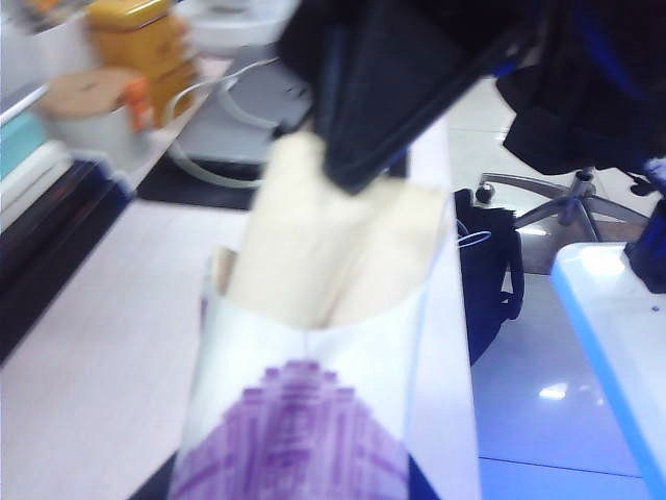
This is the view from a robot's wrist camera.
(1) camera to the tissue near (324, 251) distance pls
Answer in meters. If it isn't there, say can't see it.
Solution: 0.099
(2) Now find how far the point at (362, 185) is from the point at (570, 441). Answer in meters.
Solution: 1.154
